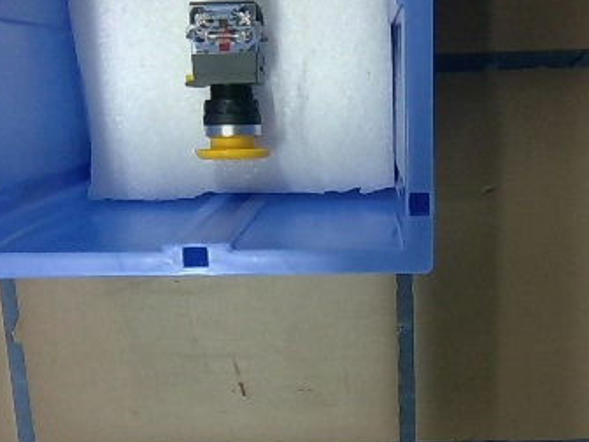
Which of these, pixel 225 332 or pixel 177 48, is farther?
pixel 225 332

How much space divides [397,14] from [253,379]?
239 mm

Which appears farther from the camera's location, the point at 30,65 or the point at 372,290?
the point at 372,290

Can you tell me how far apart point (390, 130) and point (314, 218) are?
69 millimetres

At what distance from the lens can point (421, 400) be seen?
0.489m

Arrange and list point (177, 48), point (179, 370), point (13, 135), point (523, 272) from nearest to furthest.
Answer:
point (13, 135), point (177, 48), point (523, 272), point (179, 370)

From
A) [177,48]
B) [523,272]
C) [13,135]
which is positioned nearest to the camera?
[13,135]

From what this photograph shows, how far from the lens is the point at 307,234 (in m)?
0.367

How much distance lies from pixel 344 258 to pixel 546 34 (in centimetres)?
19.9

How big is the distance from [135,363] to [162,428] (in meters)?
0.045

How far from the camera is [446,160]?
0.461 meters

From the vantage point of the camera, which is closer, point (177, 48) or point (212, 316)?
point (177, 48)

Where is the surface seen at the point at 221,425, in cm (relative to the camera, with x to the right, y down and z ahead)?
(-4.5, 12.7, 50.4)

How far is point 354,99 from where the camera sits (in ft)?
1.406

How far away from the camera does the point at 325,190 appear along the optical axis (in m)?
0.439

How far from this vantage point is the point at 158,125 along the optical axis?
44.1cm

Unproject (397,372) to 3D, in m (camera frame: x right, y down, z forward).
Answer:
(0.062, 0.092, 0.487)

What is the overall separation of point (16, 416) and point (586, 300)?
1.165ft

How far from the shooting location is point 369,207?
420 mm

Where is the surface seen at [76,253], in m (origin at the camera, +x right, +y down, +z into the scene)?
(-0.091, 0.014, 0.351)

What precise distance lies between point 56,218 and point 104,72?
0.269ft

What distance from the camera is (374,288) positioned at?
480 mm

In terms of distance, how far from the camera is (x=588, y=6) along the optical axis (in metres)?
0.438
